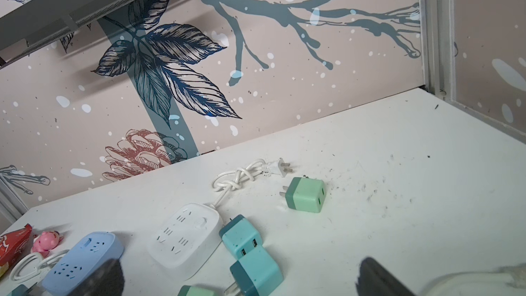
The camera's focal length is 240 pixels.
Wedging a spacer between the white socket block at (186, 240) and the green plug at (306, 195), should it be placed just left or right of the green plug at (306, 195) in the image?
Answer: Left.
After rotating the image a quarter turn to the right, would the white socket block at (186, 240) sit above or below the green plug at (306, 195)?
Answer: Above.
